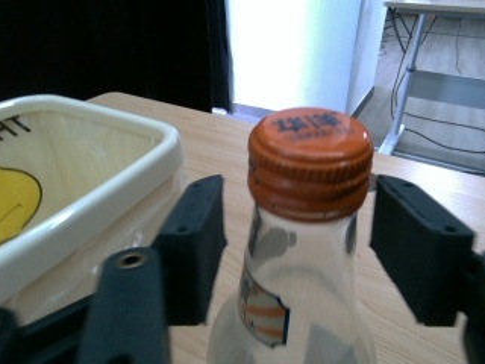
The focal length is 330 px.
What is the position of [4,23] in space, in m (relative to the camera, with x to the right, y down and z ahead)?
(-0.784, -0.524, 1.154)

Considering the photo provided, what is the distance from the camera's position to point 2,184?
0.264 m

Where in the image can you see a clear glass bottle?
[292,302]

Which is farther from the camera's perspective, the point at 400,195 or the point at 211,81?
the point at 211,81

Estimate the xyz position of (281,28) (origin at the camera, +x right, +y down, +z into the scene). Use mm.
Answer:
(203, -801, 1697)

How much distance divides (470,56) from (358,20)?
2105 mm

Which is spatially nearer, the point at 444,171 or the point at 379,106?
the point at 444,171

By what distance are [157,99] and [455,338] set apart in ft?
5.664

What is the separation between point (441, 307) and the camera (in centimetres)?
7.0

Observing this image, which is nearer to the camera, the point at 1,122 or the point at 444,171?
the point at 1,122

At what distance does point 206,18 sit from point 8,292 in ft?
4.842

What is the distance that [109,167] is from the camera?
0.258 meters

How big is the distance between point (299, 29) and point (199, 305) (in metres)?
1.794

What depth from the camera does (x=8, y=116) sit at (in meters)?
0.254

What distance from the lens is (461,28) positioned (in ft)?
10.811

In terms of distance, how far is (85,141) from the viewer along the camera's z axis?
10.31 inches

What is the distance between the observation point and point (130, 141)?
23.4cm

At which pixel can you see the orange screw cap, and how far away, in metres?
[311,163], 0.058 metres

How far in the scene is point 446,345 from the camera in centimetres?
23.3
